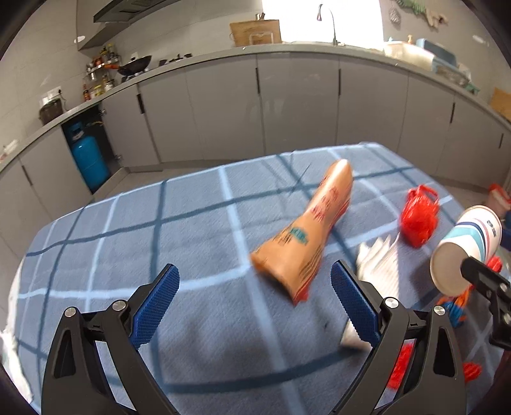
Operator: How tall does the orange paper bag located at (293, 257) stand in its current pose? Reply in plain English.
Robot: It stands 5.6 cm high.
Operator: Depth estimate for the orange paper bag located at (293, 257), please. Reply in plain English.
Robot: Somewhere near 14.2 cm.
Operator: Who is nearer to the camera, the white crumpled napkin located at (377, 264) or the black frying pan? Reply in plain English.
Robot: The white crumpled napkin is in front.
